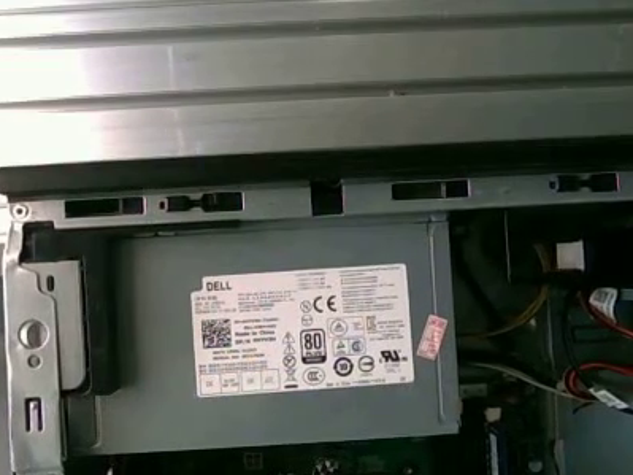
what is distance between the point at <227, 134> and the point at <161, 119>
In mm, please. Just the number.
41

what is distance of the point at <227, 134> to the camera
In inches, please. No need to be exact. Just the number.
15

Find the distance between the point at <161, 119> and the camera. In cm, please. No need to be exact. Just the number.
38

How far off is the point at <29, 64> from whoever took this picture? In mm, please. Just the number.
372

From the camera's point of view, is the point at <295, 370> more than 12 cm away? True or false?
True

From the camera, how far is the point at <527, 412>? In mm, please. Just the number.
371

